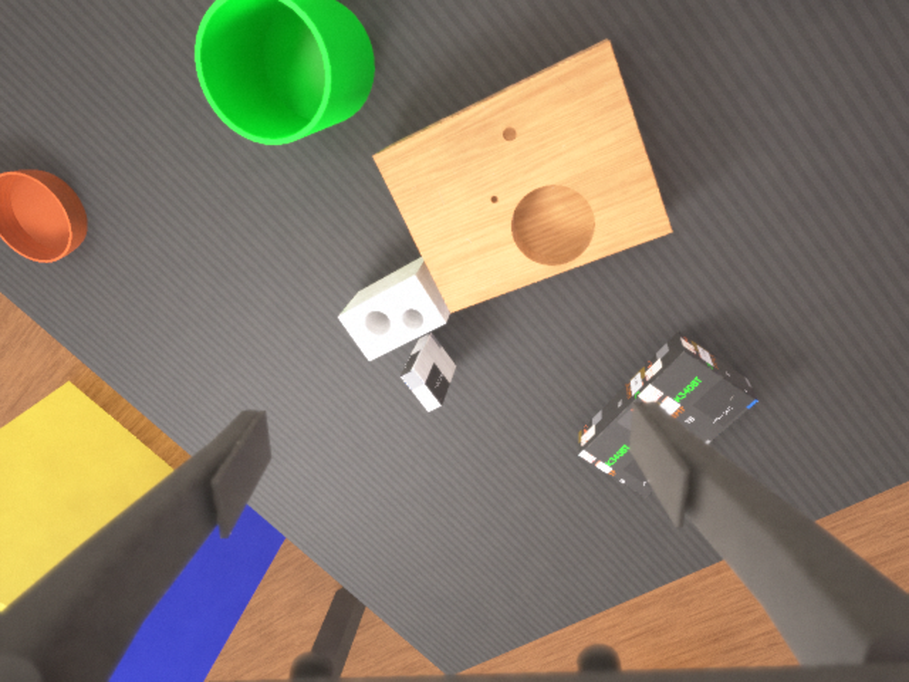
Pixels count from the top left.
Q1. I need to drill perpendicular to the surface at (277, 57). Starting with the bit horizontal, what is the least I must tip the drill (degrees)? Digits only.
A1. 90

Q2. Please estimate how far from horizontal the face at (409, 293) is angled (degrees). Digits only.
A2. 0

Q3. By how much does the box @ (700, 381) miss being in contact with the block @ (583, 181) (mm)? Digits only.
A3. 88

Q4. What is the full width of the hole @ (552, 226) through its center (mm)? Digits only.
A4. 52

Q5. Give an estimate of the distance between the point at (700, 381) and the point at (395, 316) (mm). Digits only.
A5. 220

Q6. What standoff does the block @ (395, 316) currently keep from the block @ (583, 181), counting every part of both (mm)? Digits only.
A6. 5

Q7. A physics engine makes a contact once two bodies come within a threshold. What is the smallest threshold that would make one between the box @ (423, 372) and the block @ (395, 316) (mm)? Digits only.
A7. 16

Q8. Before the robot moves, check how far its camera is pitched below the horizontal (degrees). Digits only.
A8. 61

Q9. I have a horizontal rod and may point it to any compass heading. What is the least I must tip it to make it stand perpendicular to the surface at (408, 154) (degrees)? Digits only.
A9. 90

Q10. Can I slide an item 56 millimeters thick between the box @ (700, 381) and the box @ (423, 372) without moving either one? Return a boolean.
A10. True

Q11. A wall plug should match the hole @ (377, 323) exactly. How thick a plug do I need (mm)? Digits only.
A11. 20

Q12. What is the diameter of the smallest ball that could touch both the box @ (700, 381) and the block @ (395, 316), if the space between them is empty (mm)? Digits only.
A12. 147

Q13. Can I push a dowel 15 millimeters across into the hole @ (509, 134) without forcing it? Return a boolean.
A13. False

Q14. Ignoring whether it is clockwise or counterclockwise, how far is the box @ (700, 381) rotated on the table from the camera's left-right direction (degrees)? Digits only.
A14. 58

